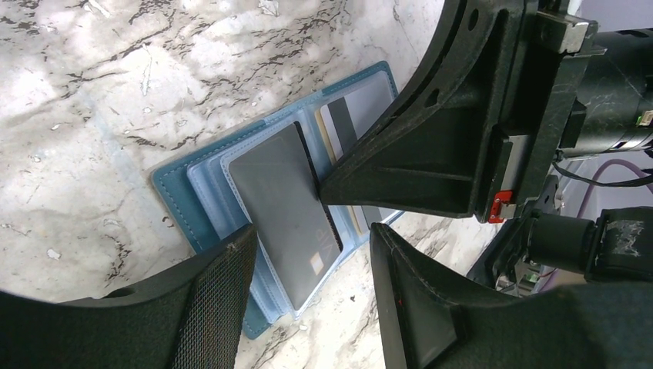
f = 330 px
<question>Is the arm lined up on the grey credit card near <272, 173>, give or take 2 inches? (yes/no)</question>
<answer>yes</answer>
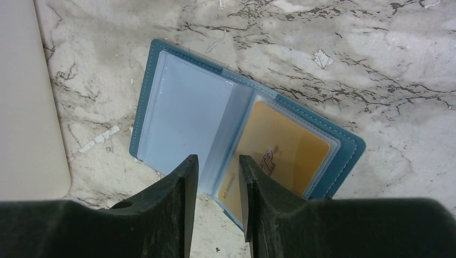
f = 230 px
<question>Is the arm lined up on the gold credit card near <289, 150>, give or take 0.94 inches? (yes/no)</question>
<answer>no</answer>
